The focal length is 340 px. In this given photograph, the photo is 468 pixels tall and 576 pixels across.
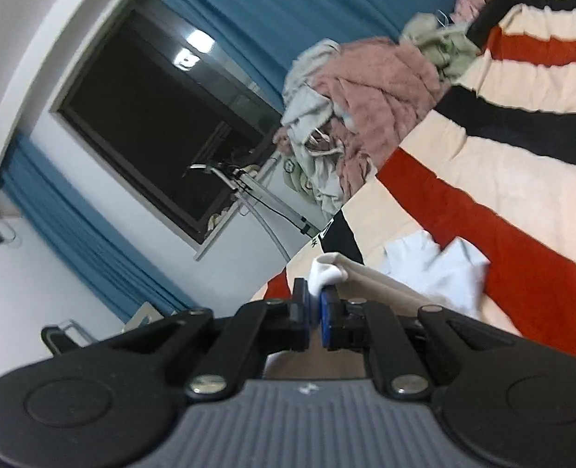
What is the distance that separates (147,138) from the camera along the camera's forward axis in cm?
204.5

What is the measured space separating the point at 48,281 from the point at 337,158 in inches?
76.86

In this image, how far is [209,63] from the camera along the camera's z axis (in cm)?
189.2

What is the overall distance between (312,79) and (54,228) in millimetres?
1962

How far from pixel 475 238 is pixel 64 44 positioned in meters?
2.468

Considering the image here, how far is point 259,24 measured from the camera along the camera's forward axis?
163.0 cm

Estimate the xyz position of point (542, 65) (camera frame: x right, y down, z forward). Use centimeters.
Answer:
(46.2, -29.7, 44.1)

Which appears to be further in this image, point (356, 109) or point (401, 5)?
point (401, 5)

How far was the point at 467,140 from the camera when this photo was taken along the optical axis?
55.8cm

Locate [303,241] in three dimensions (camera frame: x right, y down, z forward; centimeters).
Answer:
(8.5, 3.9, 190.0)

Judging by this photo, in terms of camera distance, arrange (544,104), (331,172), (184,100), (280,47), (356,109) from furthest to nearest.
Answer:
(184,100), (280,47), (331,172), (356,109), (544,104)

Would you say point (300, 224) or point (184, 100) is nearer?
point (300, 224)

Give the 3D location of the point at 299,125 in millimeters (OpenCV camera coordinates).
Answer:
(48, -462, 1416)

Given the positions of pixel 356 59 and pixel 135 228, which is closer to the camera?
pixel 356 59

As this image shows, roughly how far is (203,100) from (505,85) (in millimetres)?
1816

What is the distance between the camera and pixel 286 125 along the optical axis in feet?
4.875

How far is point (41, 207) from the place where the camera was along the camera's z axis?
6.484 ft

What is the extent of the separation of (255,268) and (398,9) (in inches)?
69.78

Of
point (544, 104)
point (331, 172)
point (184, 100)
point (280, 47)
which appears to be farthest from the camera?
point (184, 100)

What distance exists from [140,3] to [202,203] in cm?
143.2

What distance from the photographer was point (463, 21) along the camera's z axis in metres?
1.209

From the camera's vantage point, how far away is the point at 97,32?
1.714 metres

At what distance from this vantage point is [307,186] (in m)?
1.683
